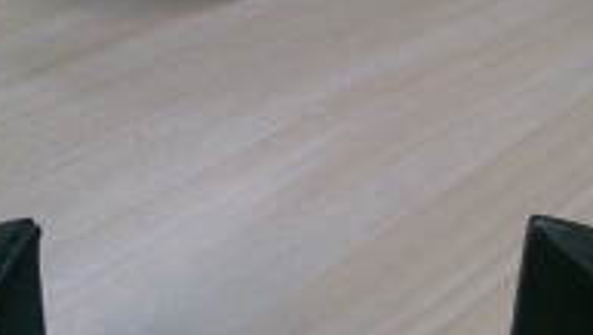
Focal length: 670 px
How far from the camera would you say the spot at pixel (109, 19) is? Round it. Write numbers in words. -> eighteen centimetres
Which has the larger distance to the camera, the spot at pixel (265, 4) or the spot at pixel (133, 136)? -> the spot at pixel (265, 4)
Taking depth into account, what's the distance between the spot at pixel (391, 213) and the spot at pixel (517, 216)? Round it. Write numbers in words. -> four centimetres
